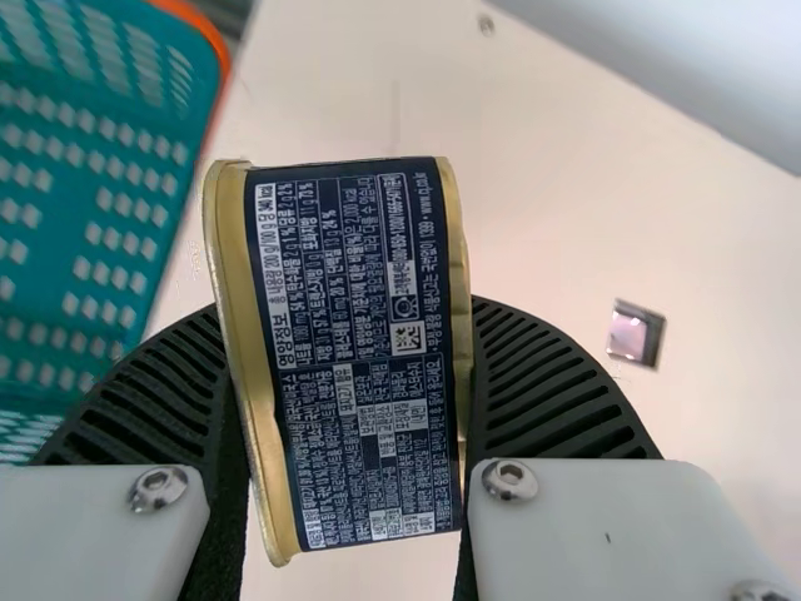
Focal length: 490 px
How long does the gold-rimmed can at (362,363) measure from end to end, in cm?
8.1 cm end to end.
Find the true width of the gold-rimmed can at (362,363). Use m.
Looks like 0.048 m.
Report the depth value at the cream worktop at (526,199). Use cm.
40.8 cm or so.
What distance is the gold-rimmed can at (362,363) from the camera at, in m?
The depth is 0.097 m.
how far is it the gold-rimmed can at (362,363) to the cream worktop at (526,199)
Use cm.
I get 34.3 cm.
